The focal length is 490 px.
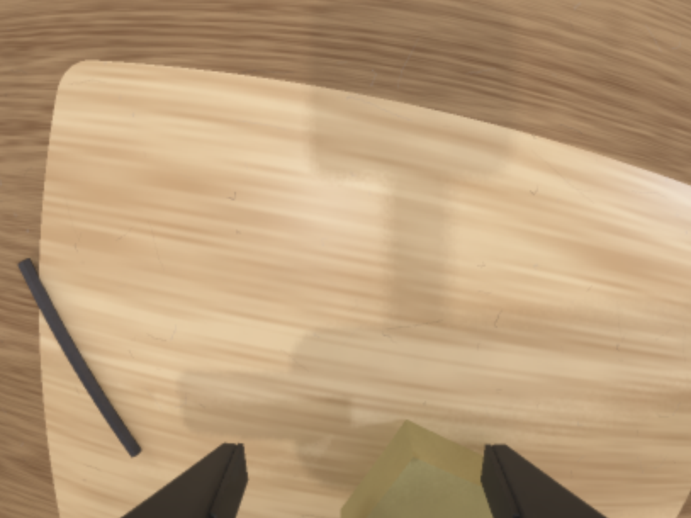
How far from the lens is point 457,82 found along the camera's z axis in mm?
145

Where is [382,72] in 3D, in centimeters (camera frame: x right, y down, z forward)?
(1.1, -5.8, 14.5)

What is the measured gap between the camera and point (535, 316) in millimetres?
158

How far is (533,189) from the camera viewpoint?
15.0 cm

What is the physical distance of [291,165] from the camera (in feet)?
0.495

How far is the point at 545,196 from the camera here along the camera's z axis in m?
0.150

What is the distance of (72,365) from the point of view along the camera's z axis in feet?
0.527

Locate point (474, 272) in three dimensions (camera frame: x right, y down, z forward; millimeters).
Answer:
(42, 4, 156)

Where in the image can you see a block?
[418, 508]

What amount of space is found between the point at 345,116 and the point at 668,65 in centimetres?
11.7

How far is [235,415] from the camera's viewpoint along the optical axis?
16.8cm

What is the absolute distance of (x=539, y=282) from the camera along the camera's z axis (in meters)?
0.156

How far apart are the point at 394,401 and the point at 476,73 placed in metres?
0.112
